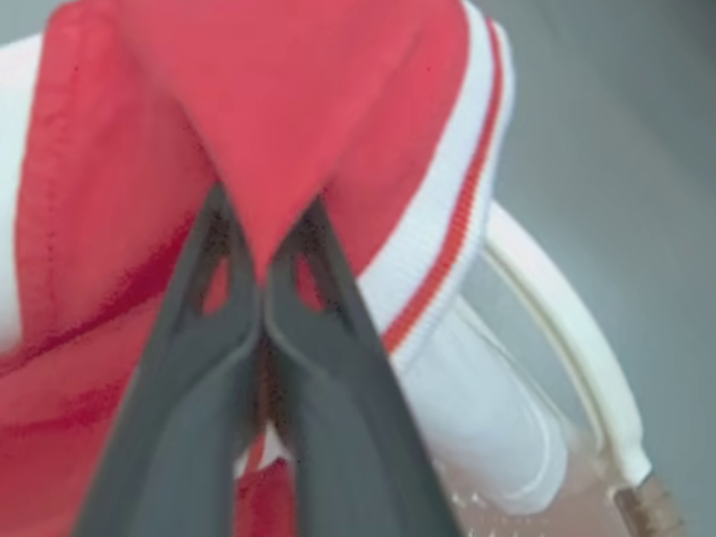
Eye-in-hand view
[request] the depth at the spot at pixel (642,316)? A rough figure will do. Spell it out.
[reply] Thirty-eight centimetres.
[request] Report the depth value at the spot at pixel (596,171). A rough figure will do. Spell it out.
[reply] Thirty-nine centimetres.
[request] I want to know how far the spot at pixel (687,239) is from the camera. A rough figure will do. Spell it out.
[reply] Thirty-nine centimetres.
[request] distance the spot at pixel (596,171) and the spot at pixel (609,251)
A rough figure will do. Spell it out.
[reply] Four centimetres.
[request] How far back from the lens is the spot at pixel (609,251)? A rough figure will do. Spell it out.
[reply] Thirty-eight centimetres.
